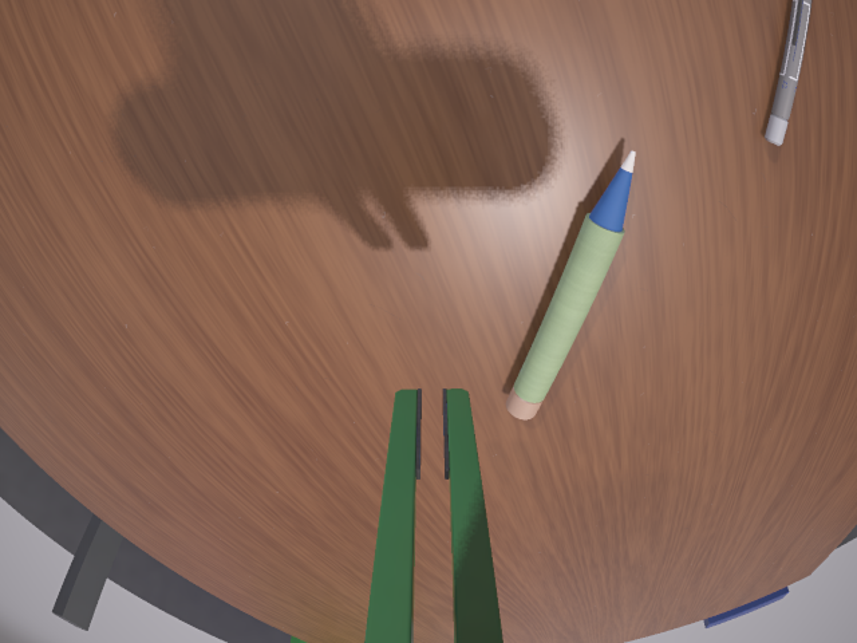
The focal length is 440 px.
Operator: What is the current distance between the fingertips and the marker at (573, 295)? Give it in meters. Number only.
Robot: 0.074
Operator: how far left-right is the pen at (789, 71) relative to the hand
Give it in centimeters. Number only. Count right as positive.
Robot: 14.1
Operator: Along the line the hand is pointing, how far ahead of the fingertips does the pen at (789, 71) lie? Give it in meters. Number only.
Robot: 0.052
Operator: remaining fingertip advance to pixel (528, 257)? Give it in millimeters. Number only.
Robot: 63
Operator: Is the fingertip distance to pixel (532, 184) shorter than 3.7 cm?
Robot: no
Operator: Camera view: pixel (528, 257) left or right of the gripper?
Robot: right
